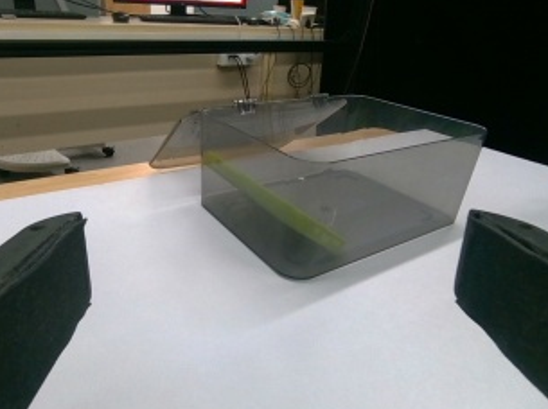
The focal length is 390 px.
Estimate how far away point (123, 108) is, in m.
1.466
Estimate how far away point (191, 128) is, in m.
0.413
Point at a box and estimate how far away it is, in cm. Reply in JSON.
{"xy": [336, 171], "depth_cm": 26.5}
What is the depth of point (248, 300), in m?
0.280
